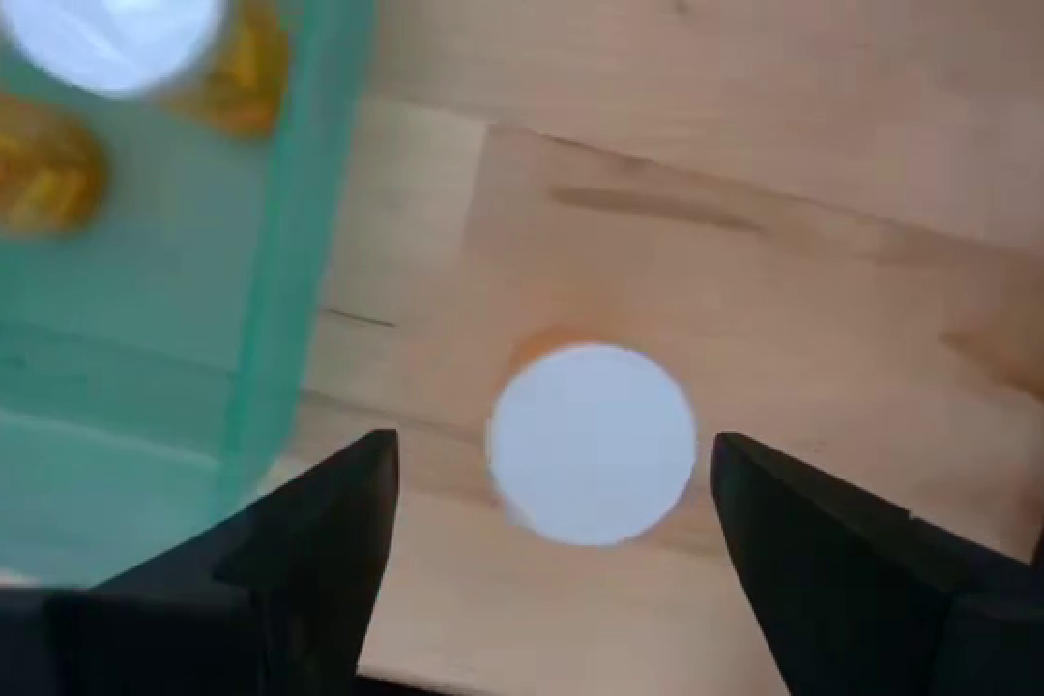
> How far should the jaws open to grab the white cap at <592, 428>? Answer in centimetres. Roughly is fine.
4
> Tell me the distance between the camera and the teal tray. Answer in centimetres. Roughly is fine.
20
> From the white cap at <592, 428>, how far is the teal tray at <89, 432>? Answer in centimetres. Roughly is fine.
17
